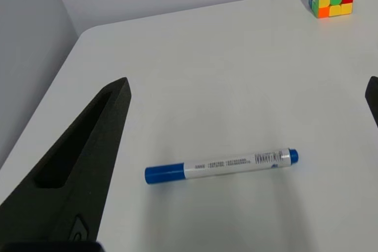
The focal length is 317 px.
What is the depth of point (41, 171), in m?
0.078
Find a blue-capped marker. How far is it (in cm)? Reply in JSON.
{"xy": [221, 164], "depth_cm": 29.2}
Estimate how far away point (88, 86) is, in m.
0.454
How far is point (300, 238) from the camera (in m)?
0.242
